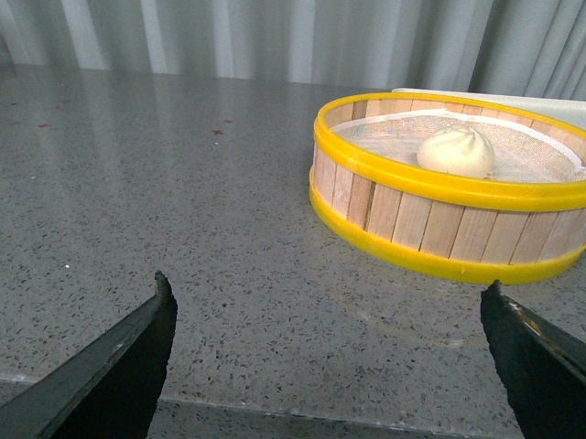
Along the gripper's axis, how far is the yellow-rimmed wooden steamer basket @ (430, 220) ahead of the jaws? Roughly is fine. Write numbers in words.
Answer:
eleven centimetres
Along the gripper's axis, how far is the off-white pleated bun @ (457, 151) ahead of the jaws? Roughly is fine. Write numbers in words.
Answer:
nineteen centimetres
how much do we shift the wrist sideways to center the fingers on the yellow-rimmed wooden steamer basket @ (430, 220)
Roughly is fine. Write numbers in words.
Answer:
right by seven centimetres
What lateral offset separates the off-white pleated bun @ (457, 151) from the gripper's fingertips? Roughly is fine. Write numbers in words.
Answer:
right by twelve centimetres
